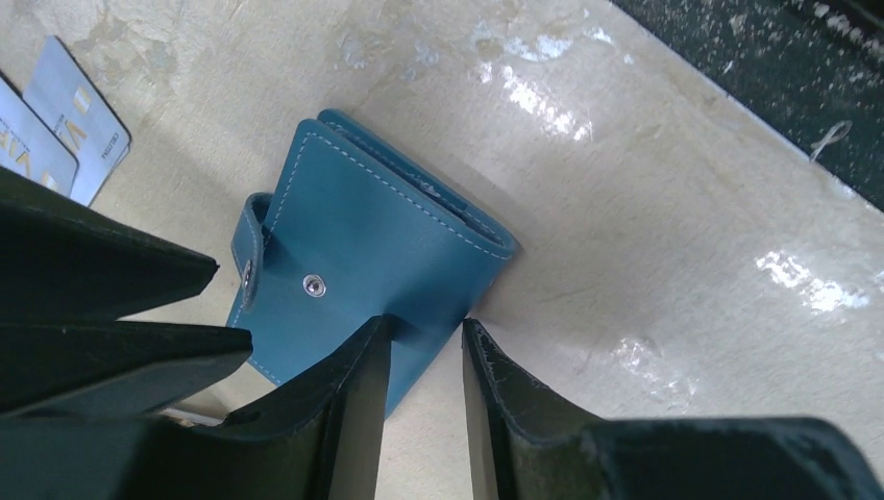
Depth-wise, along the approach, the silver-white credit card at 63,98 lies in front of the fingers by 10.4 cm.
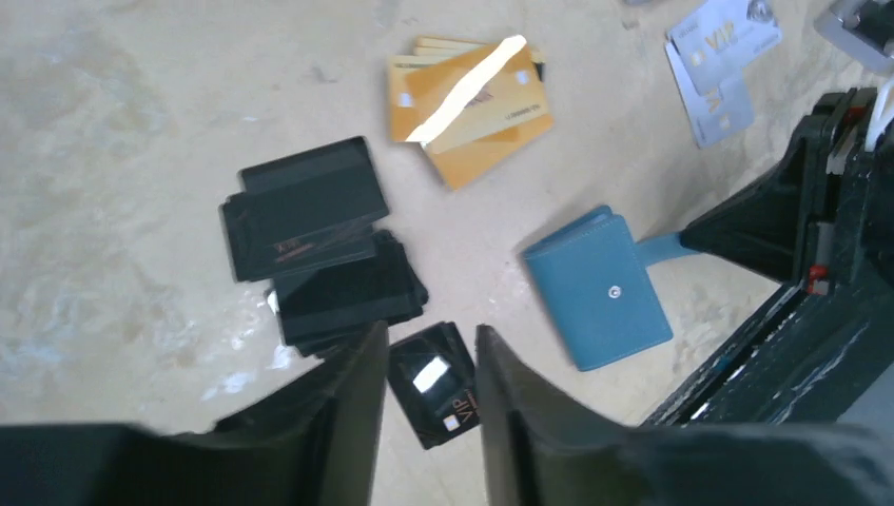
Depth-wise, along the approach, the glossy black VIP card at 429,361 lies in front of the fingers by 8.6 cm.
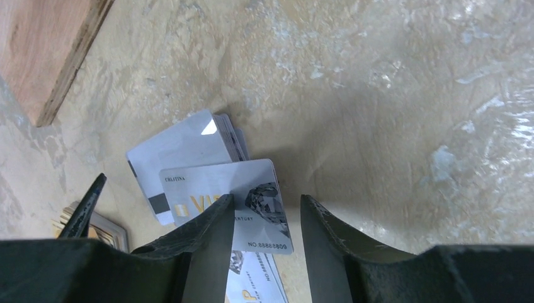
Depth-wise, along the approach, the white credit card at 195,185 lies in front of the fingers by 1.6 cm.
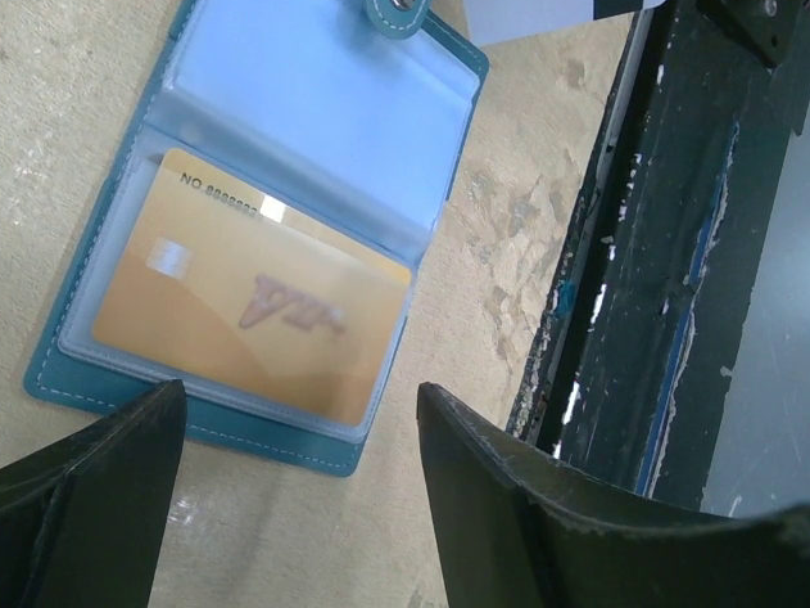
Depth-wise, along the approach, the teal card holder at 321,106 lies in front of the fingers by 7.3 cm.
